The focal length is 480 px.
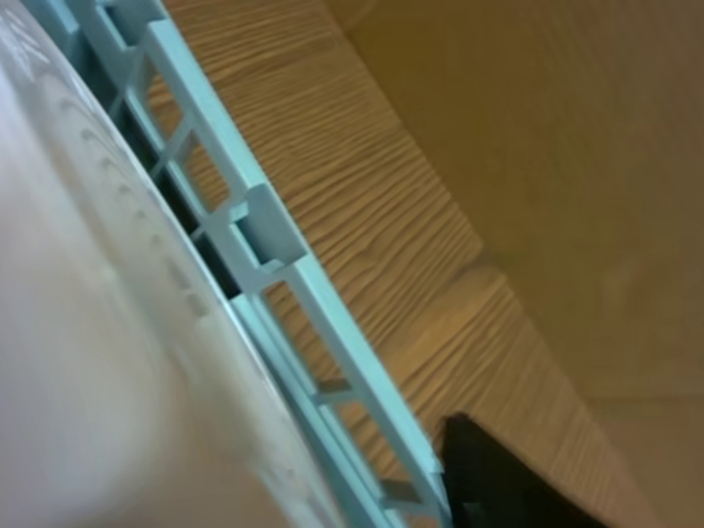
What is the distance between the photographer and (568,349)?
403 millimetres

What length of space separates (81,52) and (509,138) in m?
0.271

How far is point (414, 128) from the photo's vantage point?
0.378 m

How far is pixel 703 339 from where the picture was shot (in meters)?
0.340

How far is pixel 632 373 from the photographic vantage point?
0.382 meters

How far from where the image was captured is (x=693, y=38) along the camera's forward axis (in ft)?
0.858

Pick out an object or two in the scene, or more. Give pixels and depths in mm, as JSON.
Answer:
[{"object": "rack wall", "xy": [258, 251], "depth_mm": 174}, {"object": "cardboard wall", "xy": [625, 175], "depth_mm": 313}]

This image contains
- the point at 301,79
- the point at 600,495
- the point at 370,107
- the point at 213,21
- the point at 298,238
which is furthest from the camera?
the point at 600,495

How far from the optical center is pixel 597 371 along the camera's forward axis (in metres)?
0.398

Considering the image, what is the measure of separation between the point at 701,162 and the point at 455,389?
20.3cm

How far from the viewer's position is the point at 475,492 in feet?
0.242

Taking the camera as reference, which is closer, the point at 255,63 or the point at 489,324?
the point at 255,63

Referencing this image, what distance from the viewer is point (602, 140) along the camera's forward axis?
31.0cm

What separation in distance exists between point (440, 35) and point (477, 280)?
182 mm

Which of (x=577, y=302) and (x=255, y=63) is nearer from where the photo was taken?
(x=255, y=63)

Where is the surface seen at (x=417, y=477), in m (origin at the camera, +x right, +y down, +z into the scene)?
(0.023, 0.077, 0.172)

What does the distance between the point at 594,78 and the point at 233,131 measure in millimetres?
241

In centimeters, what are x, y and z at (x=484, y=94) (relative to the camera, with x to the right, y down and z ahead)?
(9.2, -11.8, 33.6)
